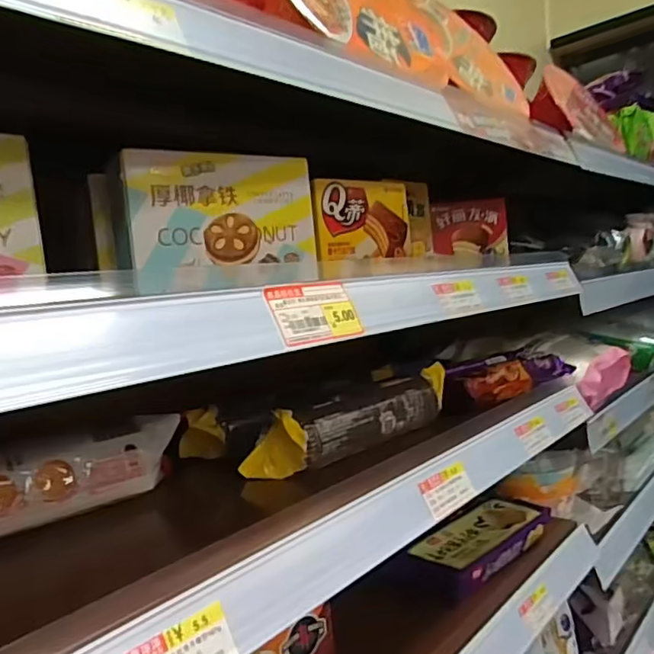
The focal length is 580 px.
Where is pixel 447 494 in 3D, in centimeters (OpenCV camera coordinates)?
(9.4, 13.2, 45.3)

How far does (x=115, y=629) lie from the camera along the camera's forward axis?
0.882 ft

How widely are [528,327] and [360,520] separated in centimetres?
70.4

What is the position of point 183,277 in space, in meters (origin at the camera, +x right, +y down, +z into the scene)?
(-0.093, -0.032, 0.373)

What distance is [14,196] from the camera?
1.022 ft

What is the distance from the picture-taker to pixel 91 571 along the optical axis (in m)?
0.413

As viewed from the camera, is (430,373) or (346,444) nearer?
(346,444)

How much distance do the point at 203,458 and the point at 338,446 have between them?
0.143 m

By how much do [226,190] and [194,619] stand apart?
0.260m

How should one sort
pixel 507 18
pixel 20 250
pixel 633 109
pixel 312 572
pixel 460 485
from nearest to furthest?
pixel 20 250 < pixel 312 572 < pixel 460 485 < pixel 633 109 < pixel 507 18

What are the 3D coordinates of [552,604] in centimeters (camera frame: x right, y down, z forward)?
(23.4, 28.8, 59.7)

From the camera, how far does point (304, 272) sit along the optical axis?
426 millimetres

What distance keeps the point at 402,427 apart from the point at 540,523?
253 millimetres

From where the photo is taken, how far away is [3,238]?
1.011ft

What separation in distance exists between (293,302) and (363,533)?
0.539 feet

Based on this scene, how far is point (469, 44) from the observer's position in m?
0.643

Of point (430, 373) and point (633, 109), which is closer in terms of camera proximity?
point (430, 373)

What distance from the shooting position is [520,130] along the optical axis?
569 millimetres

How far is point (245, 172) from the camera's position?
15.68 inches

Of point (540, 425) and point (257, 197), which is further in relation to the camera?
point (540, 425)

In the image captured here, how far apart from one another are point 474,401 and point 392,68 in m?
0.328

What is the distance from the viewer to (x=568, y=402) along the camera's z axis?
667 millimetres

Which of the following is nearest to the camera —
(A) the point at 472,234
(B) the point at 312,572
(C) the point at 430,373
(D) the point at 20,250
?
(D) the point at 20,250
